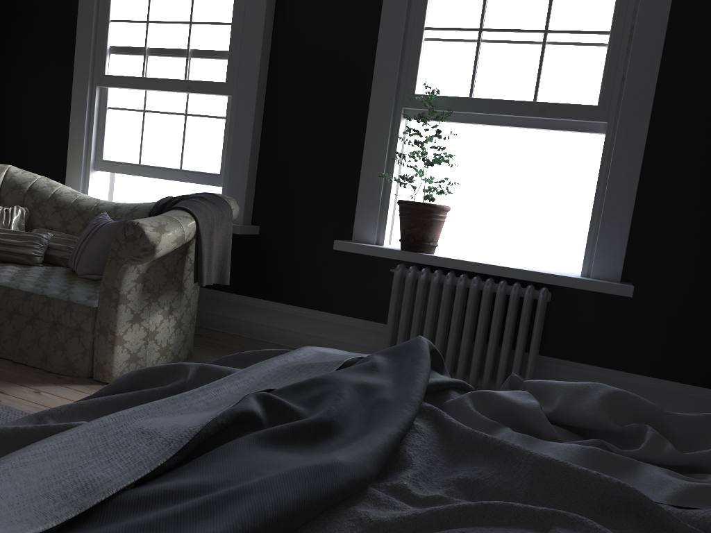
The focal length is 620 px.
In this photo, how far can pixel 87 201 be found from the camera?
4837 mm

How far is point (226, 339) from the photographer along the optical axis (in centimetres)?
485

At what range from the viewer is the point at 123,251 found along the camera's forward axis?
336 centimetres

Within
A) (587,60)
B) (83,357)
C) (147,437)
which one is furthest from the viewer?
(587,60)

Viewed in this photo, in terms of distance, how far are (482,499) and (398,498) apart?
17 centimetres

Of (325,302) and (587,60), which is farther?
(325,302)

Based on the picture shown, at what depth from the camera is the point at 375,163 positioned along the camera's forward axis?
4425 mm

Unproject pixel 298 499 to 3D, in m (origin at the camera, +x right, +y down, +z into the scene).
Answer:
(-0.08, 0.33, 0.92)

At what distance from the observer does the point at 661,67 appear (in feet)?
12.7

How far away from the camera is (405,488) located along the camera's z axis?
1.14 meters

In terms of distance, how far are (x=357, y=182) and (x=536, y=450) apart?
3.47m

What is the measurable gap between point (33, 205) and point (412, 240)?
3.01m

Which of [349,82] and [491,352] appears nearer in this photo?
[491,352]

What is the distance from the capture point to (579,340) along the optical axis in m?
4.14

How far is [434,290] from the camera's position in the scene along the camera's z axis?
13.4 ft

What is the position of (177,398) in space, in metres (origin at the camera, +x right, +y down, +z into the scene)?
(-0.39, 0.26, 1.36)

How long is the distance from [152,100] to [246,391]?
4335 millimetres

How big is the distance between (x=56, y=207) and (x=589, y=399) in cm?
448

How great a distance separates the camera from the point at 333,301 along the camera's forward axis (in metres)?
4.76

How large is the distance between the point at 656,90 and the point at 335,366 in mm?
3237

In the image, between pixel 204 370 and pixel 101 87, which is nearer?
pixel 204 370

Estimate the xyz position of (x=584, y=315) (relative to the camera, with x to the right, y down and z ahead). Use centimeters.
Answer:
(153, 24, 412)

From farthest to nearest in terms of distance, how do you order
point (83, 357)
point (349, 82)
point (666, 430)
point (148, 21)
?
point (148, 21) > point (349, 82) > point (83, 357) > point (666, 430)
